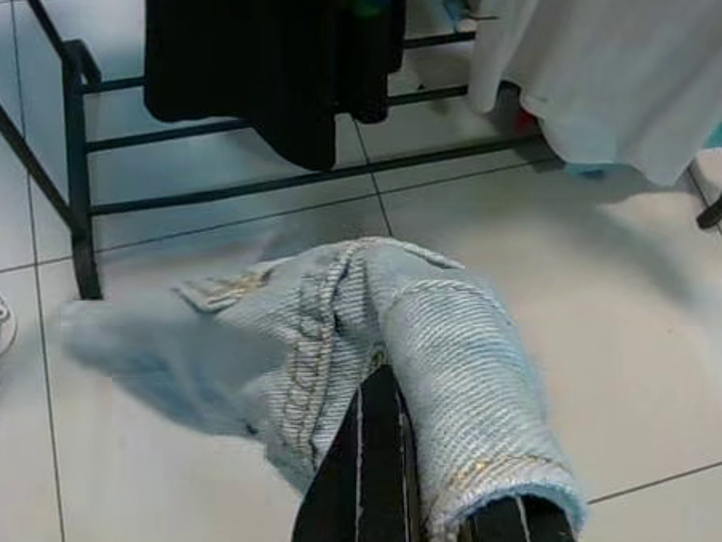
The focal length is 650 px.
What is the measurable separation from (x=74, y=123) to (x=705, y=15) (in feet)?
2.707

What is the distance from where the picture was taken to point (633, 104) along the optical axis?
2.851 feet

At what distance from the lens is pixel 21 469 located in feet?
2.817

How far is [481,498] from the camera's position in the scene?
66 millimetres

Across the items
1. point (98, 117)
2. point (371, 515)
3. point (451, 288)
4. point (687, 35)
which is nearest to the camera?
point (371, 515)

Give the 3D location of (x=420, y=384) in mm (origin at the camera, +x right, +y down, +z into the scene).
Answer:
(8, 15, 83)

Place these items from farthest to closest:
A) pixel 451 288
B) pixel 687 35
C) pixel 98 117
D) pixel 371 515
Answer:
1. pixel 98 117
2. pixel 687 35
3. pixel 451 288
4. pixel 371 515

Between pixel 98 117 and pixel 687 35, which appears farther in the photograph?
pixel 98 117

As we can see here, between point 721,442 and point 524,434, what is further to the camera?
point 721,442

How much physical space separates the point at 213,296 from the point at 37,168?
0.683m

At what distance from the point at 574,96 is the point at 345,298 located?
853 millimetres

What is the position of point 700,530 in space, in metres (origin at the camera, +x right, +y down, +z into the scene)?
(0.488, 0.372, 0.904)

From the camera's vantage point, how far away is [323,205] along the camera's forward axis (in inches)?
40.77

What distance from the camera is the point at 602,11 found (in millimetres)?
768

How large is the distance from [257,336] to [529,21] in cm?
77.4

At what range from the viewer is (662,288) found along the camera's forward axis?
104.1 centimetres

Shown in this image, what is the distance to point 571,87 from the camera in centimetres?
87.9

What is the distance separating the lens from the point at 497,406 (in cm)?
7.6

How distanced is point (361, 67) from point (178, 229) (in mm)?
437

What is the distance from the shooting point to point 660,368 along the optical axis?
0.990 m

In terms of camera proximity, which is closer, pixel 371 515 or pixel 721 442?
pixel 371 515

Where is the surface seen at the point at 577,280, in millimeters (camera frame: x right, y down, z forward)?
(346, 16, 1032)

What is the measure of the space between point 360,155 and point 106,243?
41.8 centimetres
